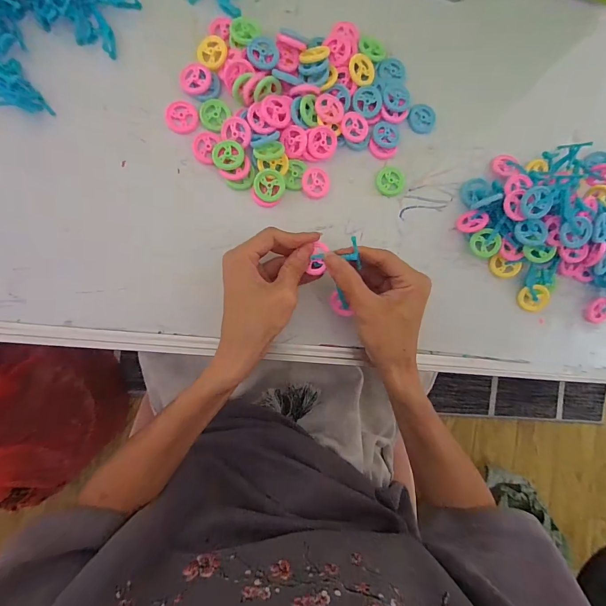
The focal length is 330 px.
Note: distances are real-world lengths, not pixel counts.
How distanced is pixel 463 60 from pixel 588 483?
3.778 feet

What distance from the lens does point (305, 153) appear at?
32.8 cm

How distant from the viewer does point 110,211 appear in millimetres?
315

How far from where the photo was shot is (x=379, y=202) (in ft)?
1.154

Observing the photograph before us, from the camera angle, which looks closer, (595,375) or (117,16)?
(117,16)

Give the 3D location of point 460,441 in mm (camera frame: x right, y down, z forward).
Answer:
(430, 377, 911)

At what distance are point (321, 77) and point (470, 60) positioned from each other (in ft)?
0.642

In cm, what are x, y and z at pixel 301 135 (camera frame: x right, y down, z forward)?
(-0.1, -16.1, 32.1)

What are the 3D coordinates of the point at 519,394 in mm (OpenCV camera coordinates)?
(600, 254, 926)

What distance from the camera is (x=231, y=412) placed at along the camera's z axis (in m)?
0.440

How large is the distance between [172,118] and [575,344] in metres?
0.495

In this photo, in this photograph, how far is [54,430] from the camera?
2.112 feet

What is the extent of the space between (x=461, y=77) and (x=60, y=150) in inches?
17.06

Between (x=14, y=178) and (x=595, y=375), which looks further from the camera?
(x=595, y=375)

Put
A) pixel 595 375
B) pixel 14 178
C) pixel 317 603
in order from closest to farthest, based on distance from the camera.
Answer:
pixel 317 603 → pixel 14 178 → pixel 595 375

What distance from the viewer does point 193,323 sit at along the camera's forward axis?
0.323m

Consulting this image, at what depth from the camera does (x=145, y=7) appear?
1.033 feet

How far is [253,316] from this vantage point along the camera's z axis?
26.3 centimetres

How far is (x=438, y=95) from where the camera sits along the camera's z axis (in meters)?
0.375

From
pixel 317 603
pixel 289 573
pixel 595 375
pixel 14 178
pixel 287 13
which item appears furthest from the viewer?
pixel 595 375

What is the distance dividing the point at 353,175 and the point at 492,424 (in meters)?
0.883

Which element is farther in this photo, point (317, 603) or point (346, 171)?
point (346, 171)

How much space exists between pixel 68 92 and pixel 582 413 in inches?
50.80
